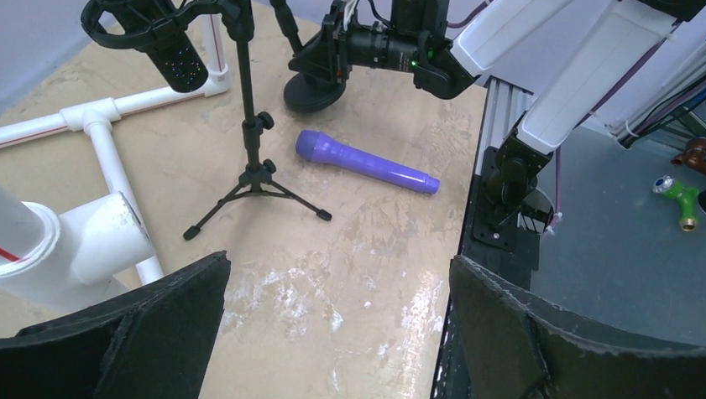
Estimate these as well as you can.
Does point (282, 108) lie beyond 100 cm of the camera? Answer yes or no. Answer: no
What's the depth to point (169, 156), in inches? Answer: Roughly 21.4 in.
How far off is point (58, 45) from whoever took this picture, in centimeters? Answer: Close to 60.7 cm.
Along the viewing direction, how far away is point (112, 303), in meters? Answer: The camera is 0.092 m from point (112, 303).
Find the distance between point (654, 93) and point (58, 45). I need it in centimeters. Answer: 107.2 cm or so.
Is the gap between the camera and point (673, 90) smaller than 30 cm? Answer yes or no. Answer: no
